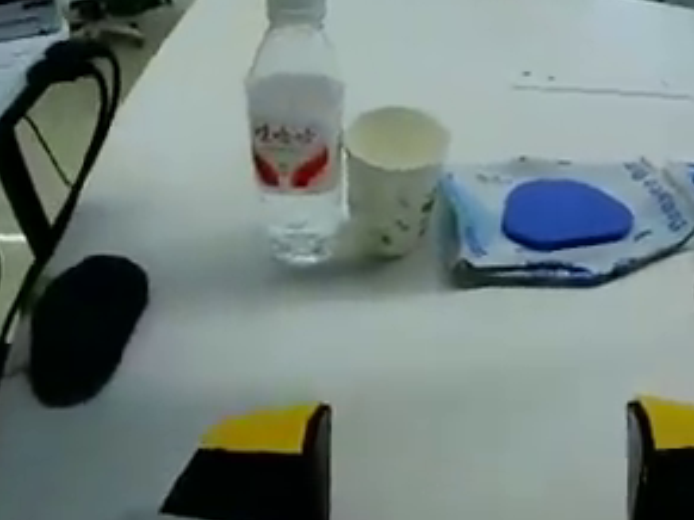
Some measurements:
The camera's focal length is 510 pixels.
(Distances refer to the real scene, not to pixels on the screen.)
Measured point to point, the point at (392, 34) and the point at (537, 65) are 21 centimetres apart.
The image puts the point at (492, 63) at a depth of 58 centimetres.
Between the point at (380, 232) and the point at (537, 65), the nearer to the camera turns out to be the point at (380, 232).
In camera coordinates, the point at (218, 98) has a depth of 50 centimetres.
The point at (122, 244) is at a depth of 34 centimetres.
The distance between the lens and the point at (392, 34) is 65 centimetres.
